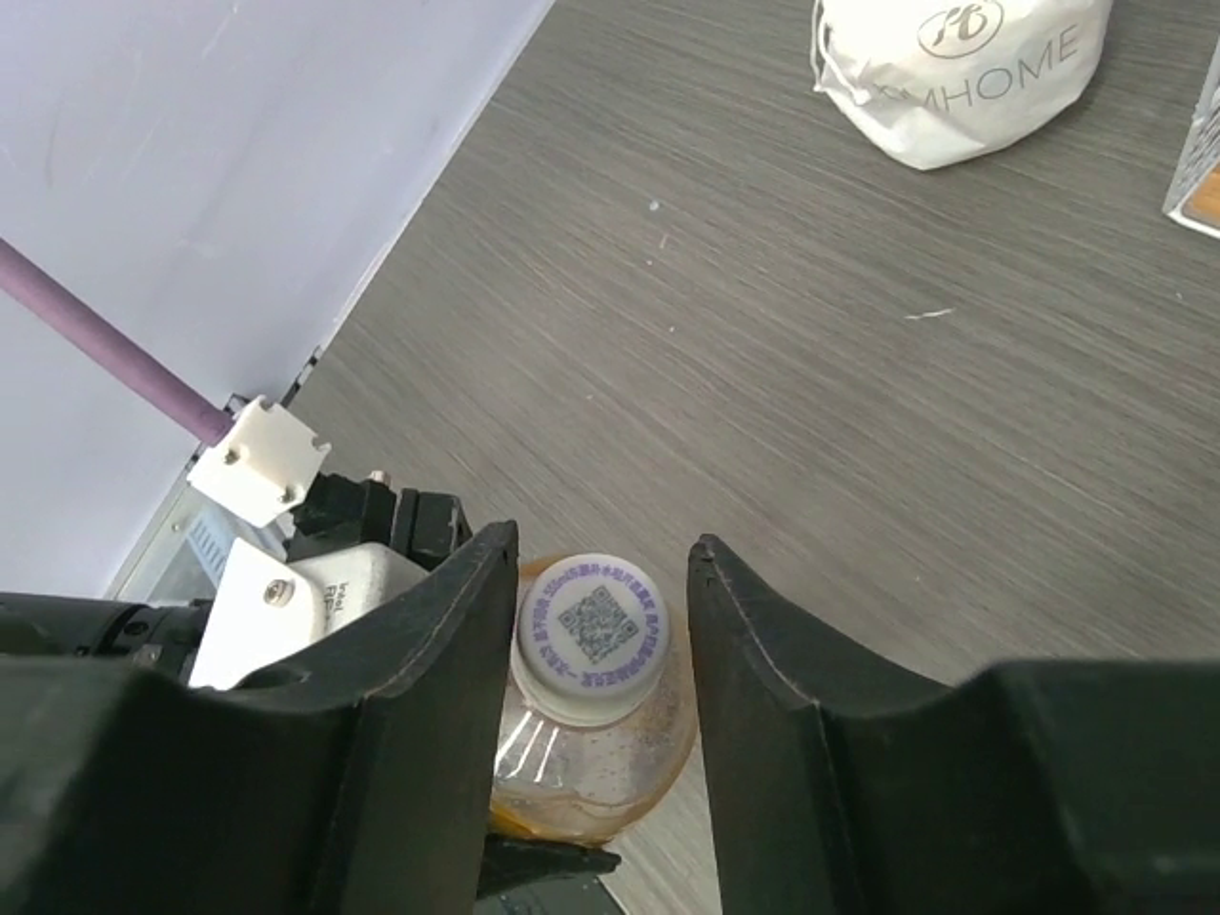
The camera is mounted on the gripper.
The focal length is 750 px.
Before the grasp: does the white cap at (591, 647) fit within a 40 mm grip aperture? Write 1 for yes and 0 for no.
1
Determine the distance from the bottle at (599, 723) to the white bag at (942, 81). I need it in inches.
Roughly 14.2 in in a straight line.
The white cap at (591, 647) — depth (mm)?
Looks like 137 mm.
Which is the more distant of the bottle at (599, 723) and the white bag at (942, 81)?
That's the white bag.
